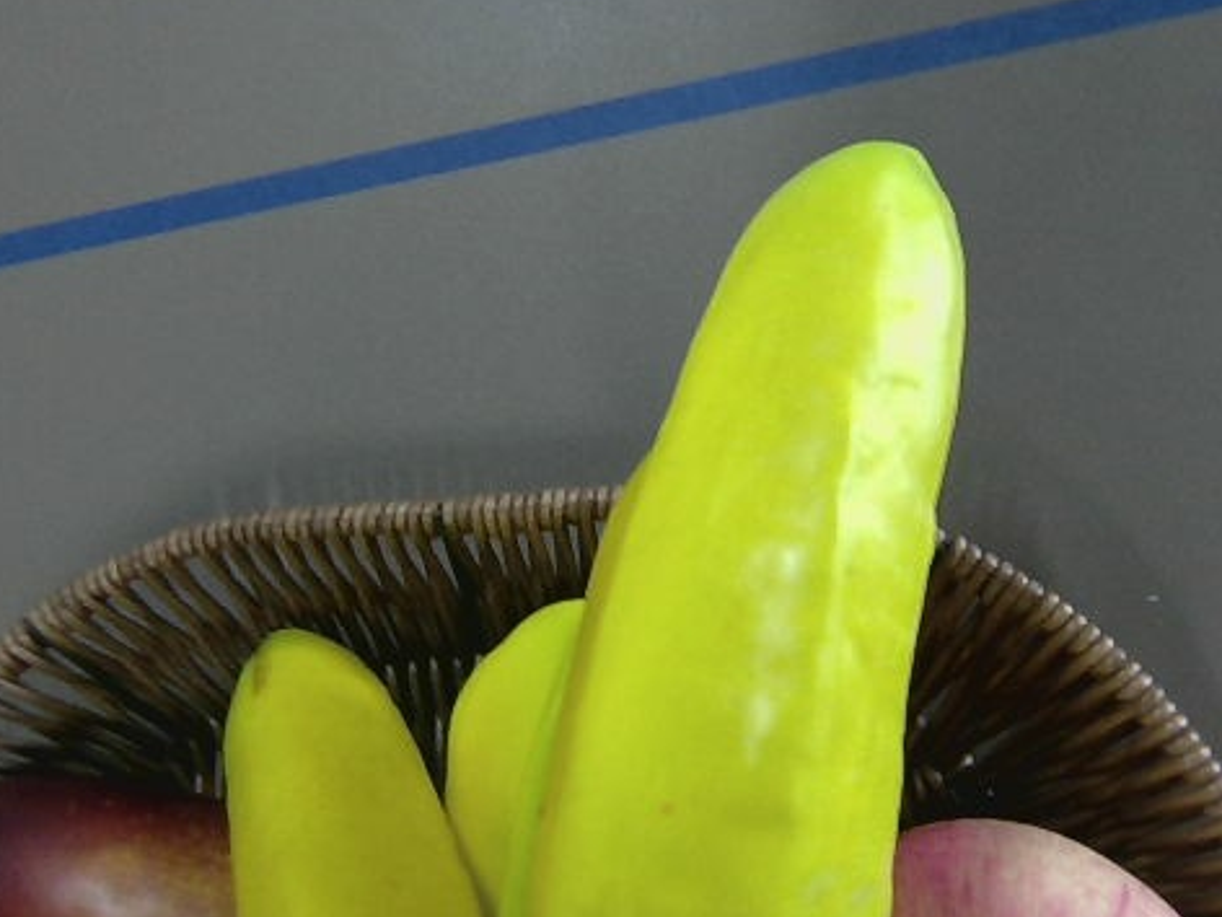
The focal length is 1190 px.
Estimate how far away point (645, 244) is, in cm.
30.8
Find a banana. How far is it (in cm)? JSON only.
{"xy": [503, 726], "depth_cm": 23.6}
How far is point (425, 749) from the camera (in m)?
0.283
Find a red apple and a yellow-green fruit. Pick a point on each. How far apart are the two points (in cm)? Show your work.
Red apple: pixel (47, 884), depth ≈ 24.6 cm
Yellow-green fruit: pixel (358, 907), depth ≈ 21.3 cm
Offset in the image plane ≈ 7.2 cm
Depth offset = 24.6 - 21.3 = 3.3 cm
Total distance = √(offset in the image plane² + depth offset²) = √(7.2² + 3.3²) = 7.9 cm
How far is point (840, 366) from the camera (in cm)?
15.5
